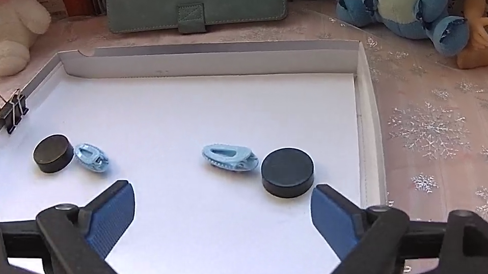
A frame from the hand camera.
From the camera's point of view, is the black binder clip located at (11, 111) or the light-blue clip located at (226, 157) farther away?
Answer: black binder clip
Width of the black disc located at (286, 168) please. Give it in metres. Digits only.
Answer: 0.032
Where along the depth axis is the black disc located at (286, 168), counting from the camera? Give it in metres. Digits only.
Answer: 0.228
